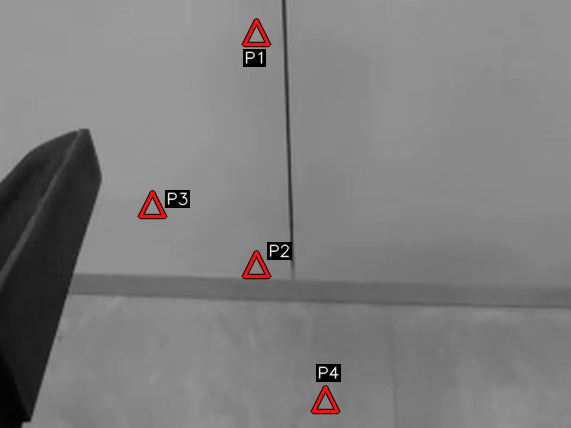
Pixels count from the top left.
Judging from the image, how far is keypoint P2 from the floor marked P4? Somewhere around 0.185 metres.
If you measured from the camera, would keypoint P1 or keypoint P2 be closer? It's keypoint P1.
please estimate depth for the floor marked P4 That's 0.735 metres.
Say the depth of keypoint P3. The depth is 0.593 metres.
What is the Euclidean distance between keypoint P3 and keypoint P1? My estimate is 0.194 metres.
